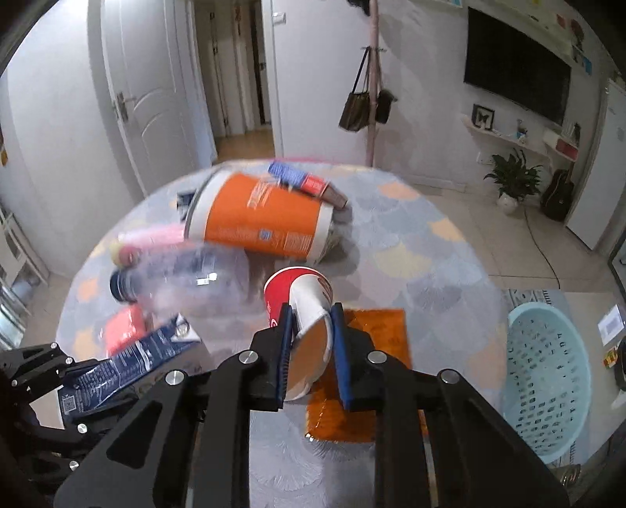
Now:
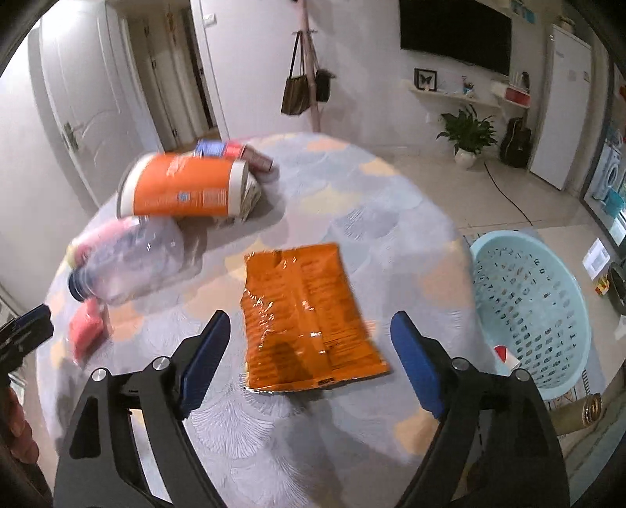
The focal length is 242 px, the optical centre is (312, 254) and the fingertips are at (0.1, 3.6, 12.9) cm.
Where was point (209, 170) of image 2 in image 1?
[294, 211]
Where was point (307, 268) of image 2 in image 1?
[376, 332]
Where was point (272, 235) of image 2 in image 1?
[344, 287]
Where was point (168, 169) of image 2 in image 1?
[249, 198]
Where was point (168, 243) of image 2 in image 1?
[233, 271]
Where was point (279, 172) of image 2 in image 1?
[353, 213]
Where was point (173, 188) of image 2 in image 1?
[254, 223]
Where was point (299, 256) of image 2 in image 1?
[369, 318]
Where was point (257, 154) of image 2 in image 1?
[335, 191]
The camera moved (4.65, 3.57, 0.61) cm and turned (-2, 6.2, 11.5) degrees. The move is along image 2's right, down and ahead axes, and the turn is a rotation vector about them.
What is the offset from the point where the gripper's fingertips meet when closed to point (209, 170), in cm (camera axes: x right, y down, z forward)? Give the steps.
Match in image 1: (294, 211)
Lens distortion: too large to triangulate
Depth ≈ 18.5 cm
Right of the camera ≈ -8.9 cm
Down from the camera ≈ -7.2 cm
From the fingertips = (right, down, depth) - fingertips = (-8.9, -7.2, 18.5) - (0.1, 3.6, 12.9) = (-9.0, -10.8, 5.6) cm
Would the fingertips close on that exact spot? no
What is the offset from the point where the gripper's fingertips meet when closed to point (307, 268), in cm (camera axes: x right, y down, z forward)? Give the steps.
Match in image 1: (376, 332)
Lens distortion: too large to triangulate
Depth ≈ 17.6 cm
Right of the camera = (x - centre x) · depth / focal length = (307 - 312) · 17.6 / 242 = -0.4 cm
Down from the camera = (y - centre y) · depth / focal length = (268 - 254) · 17.6 / 242 = 1.0 cm
From the fingertips = (right, down, depth) - fingertips = (-0.4, 1.0, 17.6) - (0.1, 3.6, 12.9) = (-0.5, -2.6, 4.7) cm
Would the fingertips close on that exact spot? no
